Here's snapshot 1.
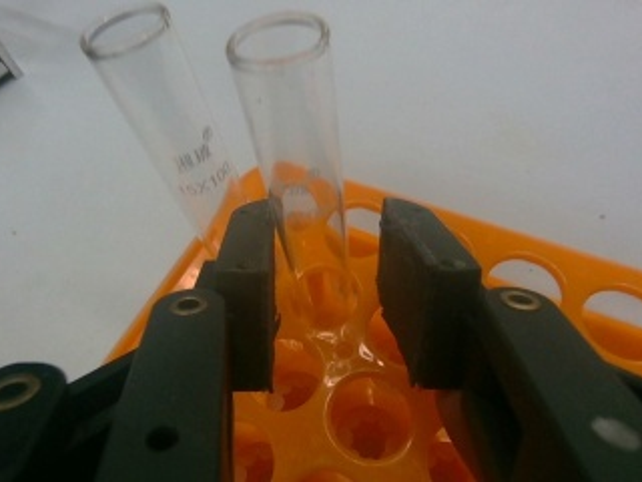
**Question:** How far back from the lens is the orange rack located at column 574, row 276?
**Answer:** Approximately 0.113 m.

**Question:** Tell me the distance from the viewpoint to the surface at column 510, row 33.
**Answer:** About 0.251 m.

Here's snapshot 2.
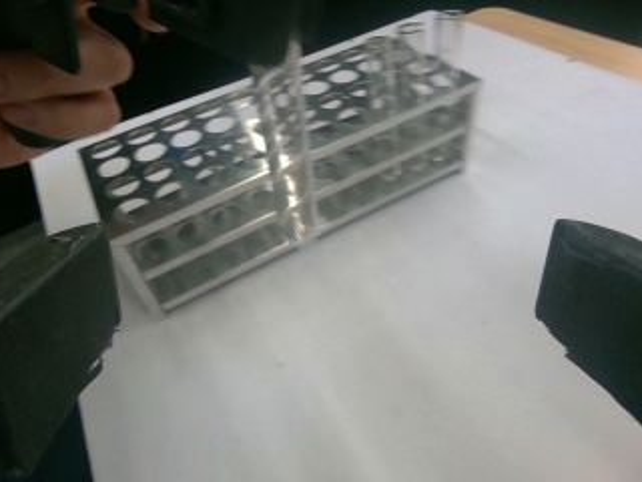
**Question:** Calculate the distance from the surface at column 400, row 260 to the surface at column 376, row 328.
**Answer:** The distance is about 0.053 m.

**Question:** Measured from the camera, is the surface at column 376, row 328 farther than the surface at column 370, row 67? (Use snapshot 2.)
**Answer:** nope

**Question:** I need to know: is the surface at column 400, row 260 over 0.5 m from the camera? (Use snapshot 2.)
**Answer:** nope

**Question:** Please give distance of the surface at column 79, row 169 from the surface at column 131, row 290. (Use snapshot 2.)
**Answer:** Somewhere around 0.171 m.

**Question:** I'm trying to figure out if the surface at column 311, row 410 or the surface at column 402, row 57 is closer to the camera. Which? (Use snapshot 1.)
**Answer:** Looks like the surface at column 311, row 410.

